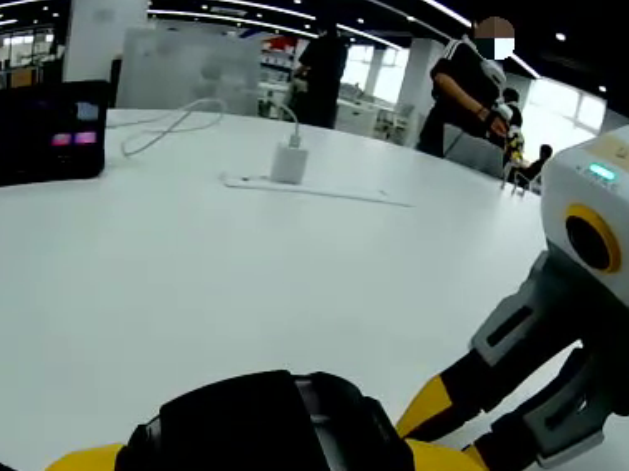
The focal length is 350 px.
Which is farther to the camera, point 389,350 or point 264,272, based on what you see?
point 264,272

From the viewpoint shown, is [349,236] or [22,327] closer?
[22,327]

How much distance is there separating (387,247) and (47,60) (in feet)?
18.041

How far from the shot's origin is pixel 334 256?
0.342 meters

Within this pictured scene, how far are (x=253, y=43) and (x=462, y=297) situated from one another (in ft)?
3.436

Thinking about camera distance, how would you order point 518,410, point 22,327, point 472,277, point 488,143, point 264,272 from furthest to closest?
point 488,143 → point 472,277 → point 264,272 → point 22,327 → point 518,410

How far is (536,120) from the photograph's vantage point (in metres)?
5.156

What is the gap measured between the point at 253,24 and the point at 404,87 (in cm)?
291.1

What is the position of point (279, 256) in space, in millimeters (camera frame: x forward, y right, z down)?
(315, -31, 18)

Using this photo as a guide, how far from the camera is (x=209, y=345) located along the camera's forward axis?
0.644 ft

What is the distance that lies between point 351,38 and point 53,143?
649.4cm

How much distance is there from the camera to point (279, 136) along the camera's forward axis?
833 millimetres

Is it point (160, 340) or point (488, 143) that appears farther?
point (488, 143)

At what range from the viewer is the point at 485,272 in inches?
16.57

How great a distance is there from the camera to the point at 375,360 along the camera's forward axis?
0.740 feet

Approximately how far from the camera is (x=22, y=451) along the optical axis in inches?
3.71

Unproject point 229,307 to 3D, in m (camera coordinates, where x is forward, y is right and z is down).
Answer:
(0.233, -0.058, 0.049)

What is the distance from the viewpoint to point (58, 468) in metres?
0.062

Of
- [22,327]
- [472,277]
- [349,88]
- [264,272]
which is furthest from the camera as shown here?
[349,88]

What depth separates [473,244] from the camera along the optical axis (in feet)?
1.668

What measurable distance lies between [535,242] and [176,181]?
716 millimetres

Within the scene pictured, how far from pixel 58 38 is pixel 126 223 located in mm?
5288

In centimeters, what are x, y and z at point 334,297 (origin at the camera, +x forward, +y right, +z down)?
(27.9, 1.6, 4.9)
